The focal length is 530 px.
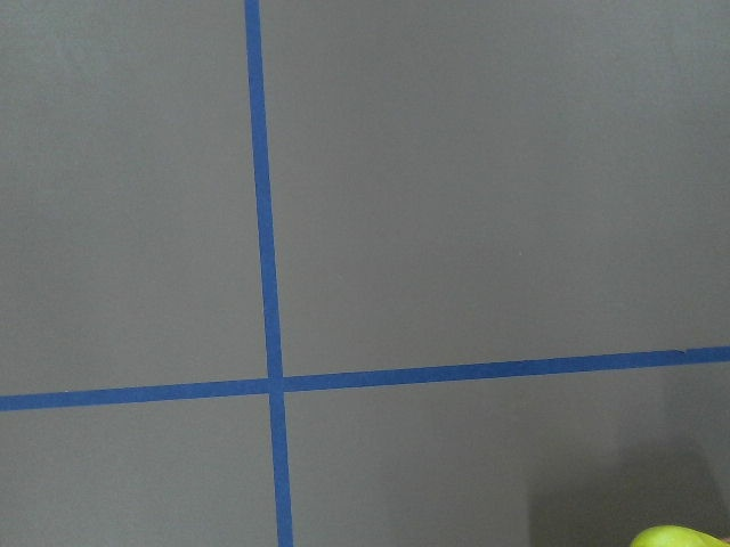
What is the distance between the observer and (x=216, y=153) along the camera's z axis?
36.0 cm

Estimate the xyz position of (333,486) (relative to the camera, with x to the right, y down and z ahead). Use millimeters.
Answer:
(-21, 140, 351)

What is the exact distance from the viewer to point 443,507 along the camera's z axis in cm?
34.9

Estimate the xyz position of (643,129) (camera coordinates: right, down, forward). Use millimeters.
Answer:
(186, -98, 352)

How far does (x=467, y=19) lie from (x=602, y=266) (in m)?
0.19

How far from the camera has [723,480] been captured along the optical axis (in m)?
0.34

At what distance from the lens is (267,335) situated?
35.5cm

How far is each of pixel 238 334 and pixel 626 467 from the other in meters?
0.27

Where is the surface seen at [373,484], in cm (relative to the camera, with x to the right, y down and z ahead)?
(0.6, 13.9, 35.0)

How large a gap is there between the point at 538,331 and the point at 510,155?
0.12 meters

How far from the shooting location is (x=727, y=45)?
0.35 metres

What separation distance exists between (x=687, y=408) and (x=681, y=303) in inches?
2.71

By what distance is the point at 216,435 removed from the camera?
13.95 inches

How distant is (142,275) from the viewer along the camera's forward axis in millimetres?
359

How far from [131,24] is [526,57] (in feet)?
0.89

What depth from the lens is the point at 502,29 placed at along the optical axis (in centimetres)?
35.7

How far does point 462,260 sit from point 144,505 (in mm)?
269

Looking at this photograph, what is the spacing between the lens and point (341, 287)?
1.164 ft
